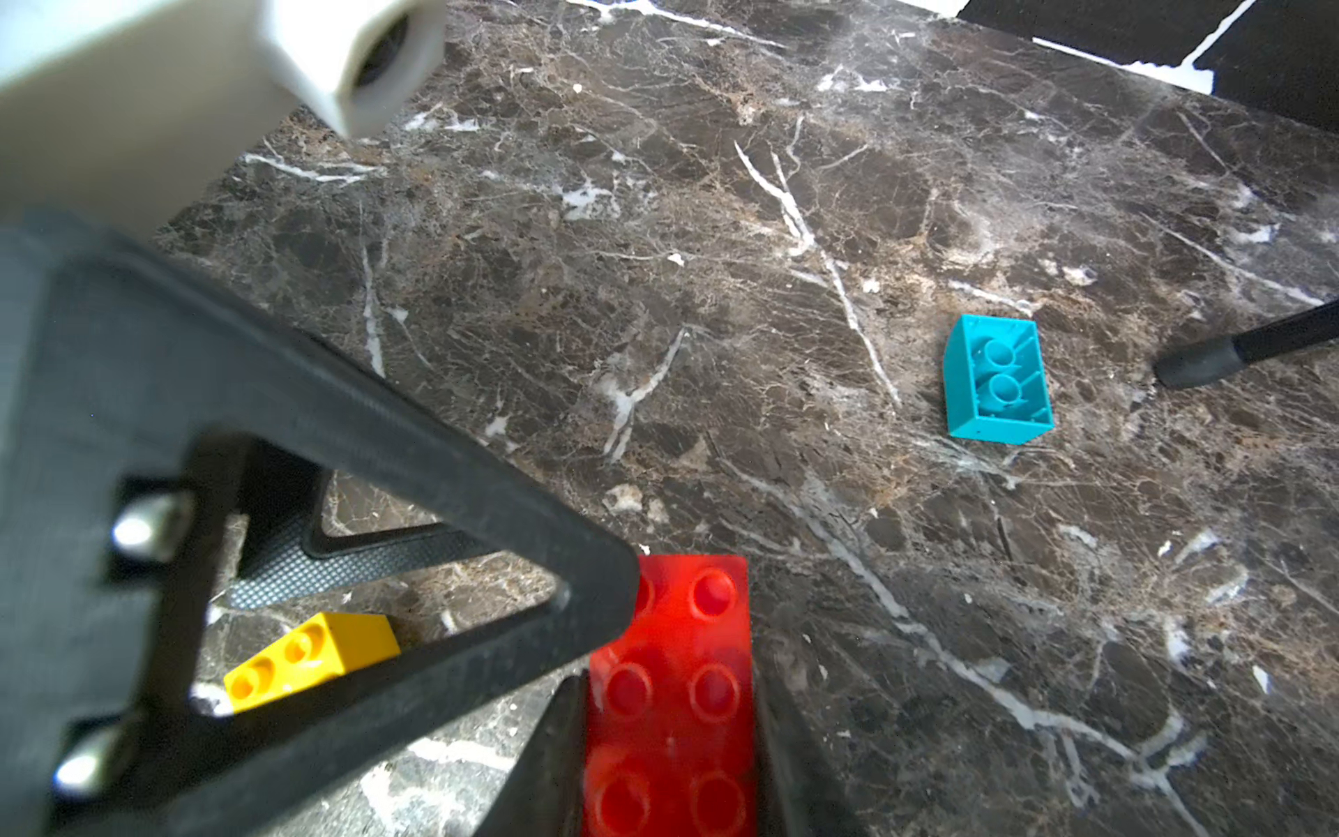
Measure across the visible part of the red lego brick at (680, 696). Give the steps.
Actual size ≈ 3.0 cm
Edges: (590, 696), (752, 696)
Size in pixels = 752 − 590 = 162 px
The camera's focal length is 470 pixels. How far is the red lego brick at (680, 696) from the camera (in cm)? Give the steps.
Distance from the camera = focal length × actual size ÷ size in pixels = 470 × 3.0 ÷ 162 = 8.7 cm
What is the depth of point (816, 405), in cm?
21.9
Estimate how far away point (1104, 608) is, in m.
0.189
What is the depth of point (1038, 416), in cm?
19.5
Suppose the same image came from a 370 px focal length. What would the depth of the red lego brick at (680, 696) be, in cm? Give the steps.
Distance from the camera = focal length × actual size ÷ size in pixels = 370 × 3.0 ÷ 162 = 6.9 cm
